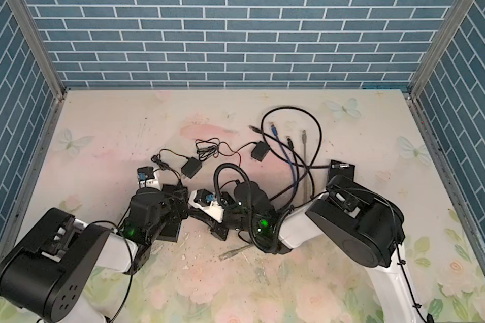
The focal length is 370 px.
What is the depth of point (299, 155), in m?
1.053
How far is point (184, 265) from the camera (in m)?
0.873
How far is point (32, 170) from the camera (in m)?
1.102
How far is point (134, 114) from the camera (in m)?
1.175
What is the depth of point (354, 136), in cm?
113.2
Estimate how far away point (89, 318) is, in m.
0.607
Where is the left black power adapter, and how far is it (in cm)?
(193, 166), 103.0 cm
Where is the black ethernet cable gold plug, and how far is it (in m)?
(262, 132), 1.114 m
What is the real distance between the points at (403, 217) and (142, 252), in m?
0.467
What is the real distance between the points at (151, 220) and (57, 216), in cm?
25.4
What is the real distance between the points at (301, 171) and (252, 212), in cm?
30.4
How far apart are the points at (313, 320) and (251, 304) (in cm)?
13.6
